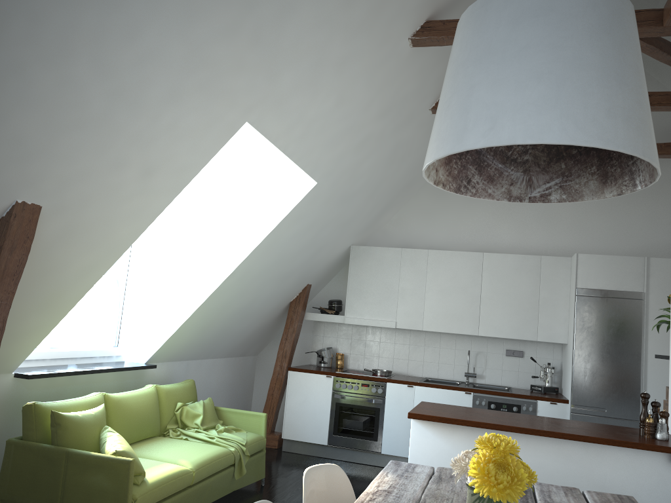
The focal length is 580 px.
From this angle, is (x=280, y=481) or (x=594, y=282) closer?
(x=280, y=481)

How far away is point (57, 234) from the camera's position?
118 inches

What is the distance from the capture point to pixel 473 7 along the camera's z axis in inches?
70.0

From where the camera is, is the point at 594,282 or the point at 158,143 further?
the point at 594,282

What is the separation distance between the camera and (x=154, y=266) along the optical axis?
5.12m

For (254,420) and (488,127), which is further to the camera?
(254,420)

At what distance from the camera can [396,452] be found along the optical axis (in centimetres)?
602

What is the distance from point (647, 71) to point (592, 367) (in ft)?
11.4

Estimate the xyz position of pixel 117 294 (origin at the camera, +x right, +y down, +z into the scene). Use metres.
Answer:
(-9.59, 1.89, 25.59)

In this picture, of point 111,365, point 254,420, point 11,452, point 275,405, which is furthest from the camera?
point 275,405

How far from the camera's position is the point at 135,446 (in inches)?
163

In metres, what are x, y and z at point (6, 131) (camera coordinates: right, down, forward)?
(-1.32, -0.48, 2.33)

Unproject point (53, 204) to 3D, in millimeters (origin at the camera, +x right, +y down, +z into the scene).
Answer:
(-1367, -227, 2816)

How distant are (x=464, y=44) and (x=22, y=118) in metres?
1.75

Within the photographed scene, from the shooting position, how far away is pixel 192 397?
5.10 m

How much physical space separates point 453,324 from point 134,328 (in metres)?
3.30

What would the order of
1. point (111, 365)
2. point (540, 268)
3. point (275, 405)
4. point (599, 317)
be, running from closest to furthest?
1. point (111, 365)
2. point (599, 317)
3. point (540, 268)
4. point (275, 405)

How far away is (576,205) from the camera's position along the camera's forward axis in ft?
21.7

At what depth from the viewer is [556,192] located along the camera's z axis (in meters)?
2.11

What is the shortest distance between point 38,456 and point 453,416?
2.49 m

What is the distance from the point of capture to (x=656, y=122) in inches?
256

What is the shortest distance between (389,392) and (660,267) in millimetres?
2938

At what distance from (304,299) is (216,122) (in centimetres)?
366
